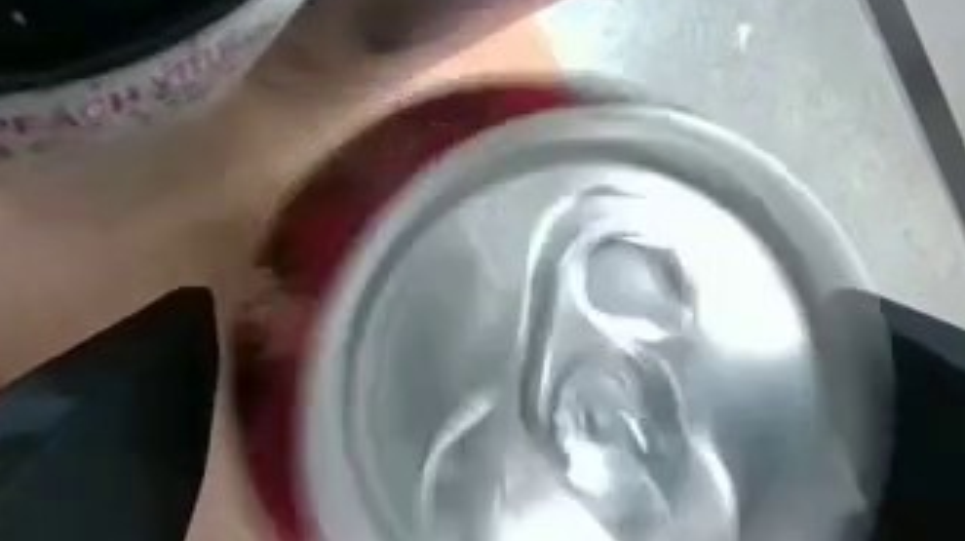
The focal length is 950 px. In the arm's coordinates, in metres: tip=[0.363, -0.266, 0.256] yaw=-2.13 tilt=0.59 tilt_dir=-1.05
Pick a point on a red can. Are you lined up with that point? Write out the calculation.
Red can: at (580, 387)
Going straight down, the gripper lands at: (543, 338)
Error right in the image: about -0.011 m (measured parallel to the ground, though from here the point appears right of the landing spot)
Error up in the image: about -0.003 m
Image right, in the arm's axes = (cos(yaw), sin(yaw)) = (cos(-2.13), sin(-2.13)) = (-0.531, -0.848)
Image up, in the arm's axes = (-sin(yaw), cos(yaw)) = (0.848, -0.531)
Move = error right * image right + error up * image up = -0.011 * (-0.531, -0.848) + (-0.003) * (0.848, -0.531) = (0.003, 0.011) m
Goal = tip + move = (0.363, -0.266) + (0.003, 0.011) = (0.366, -0.255) m
Length of the move = sqrt(0.003^2 + 0.011^2) = 0.011 m
Lined up (within 0.02 m)? 0.011 < 0.02, so yes
